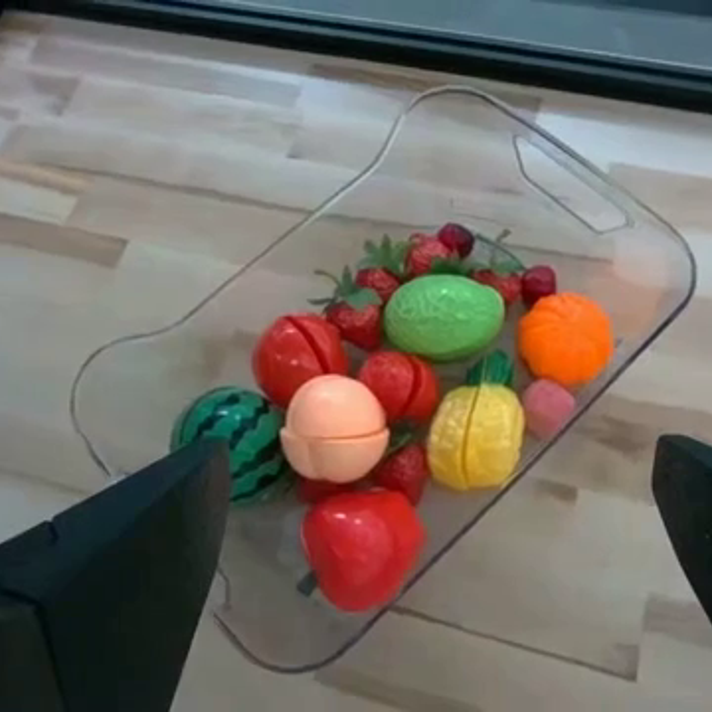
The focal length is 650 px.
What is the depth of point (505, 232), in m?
0.416
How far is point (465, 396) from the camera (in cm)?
33.2
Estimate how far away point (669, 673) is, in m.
0.316
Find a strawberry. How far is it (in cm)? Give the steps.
Position in the image: (353, 307)
Opposite edges: (330, 324), (371, 289)
Apparent size = sqrt((371 - 330)^2 + (324 - 289)^2) = 54 px
True size: about 3.0 cm
Depth = focal length * true size / apparent size = 650 * 3.0 / 54 = 36.1 cm
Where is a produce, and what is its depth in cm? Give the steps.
Position in the image: (475, 428)
Opposite edges: (475, 364), (475, 487)
Apparent size = 487 - 364 = 123 px
True size: about 6.6 cm
Depth = focal length * true size / apparent size = 650 * 6.6 / 123 = 34.9 cm
